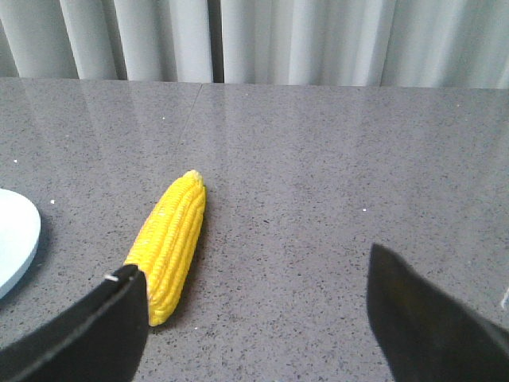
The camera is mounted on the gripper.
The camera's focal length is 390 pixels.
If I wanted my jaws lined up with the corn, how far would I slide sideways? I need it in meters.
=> left by 0.074
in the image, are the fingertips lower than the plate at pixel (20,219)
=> yes
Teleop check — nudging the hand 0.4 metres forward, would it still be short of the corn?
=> no
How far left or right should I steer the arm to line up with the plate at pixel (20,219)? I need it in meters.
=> left by 0.229
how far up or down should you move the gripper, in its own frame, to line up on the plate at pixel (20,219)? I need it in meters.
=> down by 0.097
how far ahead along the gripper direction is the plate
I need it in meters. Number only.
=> 0.246
